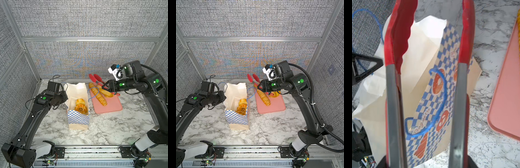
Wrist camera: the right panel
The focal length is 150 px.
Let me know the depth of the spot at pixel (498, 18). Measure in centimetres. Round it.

52 cm from the camera.

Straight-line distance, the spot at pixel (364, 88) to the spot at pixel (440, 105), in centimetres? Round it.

Roughly 17 cm in a straight line.

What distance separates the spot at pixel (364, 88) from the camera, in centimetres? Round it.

32 cm.

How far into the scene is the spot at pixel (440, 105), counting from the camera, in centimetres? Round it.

About 31 cm.

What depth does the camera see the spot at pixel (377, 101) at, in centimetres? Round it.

Close to 33 cm.

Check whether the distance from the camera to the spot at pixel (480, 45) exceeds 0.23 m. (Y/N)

Y

